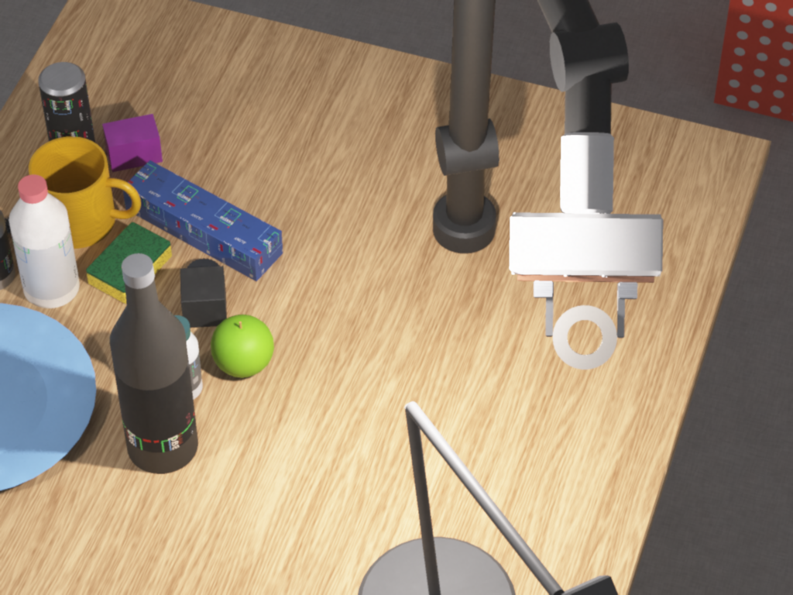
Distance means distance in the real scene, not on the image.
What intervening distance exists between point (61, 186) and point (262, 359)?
0.361m

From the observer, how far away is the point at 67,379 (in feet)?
8.080

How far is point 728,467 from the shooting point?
3.174 metres

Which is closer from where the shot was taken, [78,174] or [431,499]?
[431,499]

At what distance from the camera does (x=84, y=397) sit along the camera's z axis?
2.444 metres

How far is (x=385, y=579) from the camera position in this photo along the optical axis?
229.9cm

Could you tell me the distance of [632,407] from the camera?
2453 millimetres

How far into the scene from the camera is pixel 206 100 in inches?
107.63

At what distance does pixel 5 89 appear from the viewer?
11.888ft

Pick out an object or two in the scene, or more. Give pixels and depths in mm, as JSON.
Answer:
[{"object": "block", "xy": [132, 142], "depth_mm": 2634}, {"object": "sponge", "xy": [119, 249], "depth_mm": 2556}]

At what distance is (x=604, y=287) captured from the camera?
2.556m

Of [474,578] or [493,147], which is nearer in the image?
[474,578]

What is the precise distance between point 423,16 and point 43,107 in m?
1.239

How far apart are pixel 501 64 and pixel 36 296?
132.1 centimetres

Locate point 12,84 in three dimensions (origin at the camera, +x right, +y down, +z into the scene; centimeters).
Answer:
(-61.2, -33.9, 363.0)

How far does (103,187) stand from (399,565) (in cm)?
56.7

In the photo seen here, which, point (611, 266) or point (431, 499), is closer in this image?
point (611, 266)

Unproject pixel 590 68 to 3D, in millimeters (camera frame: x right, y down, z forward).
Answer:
(174, -205, 2045)
